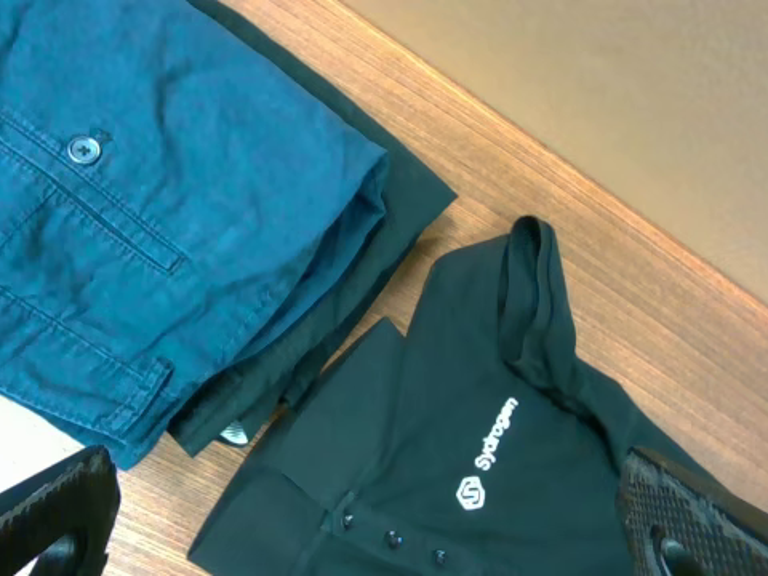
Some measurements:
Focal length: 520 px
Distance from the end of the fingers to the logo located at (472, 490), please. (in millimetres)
Roughly 328 mm

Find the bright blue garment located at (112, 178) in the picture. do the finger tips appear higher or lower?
Lower

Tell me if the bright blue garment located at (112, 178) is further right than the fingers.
No

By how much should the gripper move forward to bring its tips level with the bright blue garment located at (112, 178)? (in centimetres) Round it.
Roughly 20 cm

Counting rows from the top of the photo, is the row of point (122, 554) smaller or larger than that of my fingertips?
Larger

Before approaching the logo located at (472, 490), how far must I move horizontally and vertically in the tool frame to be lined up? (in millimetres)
Right: 76 mm and down: 237 mm

